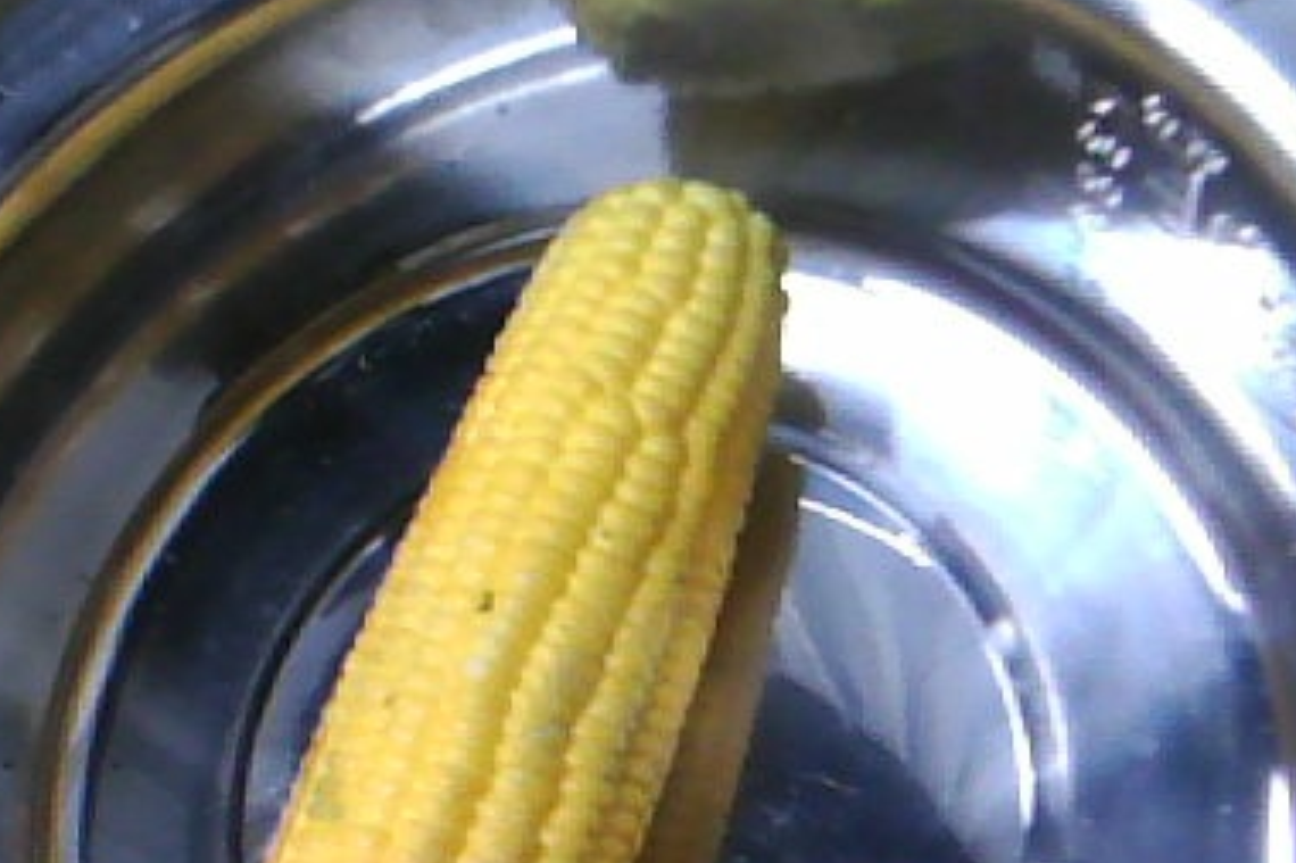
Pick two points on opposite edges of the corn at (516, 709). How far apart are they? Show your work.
Real span ≈ 4.4 cm
Opposite edges: (357, 646), (667, 770)
Span in pixels = √((667 − 357)² + (770 − 646)²) = 334 px
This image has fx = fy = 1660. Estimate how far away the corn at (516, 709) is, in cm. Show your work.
Distance from the camera = focal length × real span / span in pixels = 1660 × 4.4 / 334 = 21.9 cm
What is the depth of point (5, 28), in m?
0.216
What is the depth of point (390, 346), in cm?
26.5
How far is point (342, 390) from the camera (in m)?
0.266
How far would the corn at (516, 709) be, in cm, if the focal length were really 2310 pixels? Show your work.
Distance from the camera = focal length × real span / span in pixels = 2310 × 4.4 / 334 = 30.4 cm
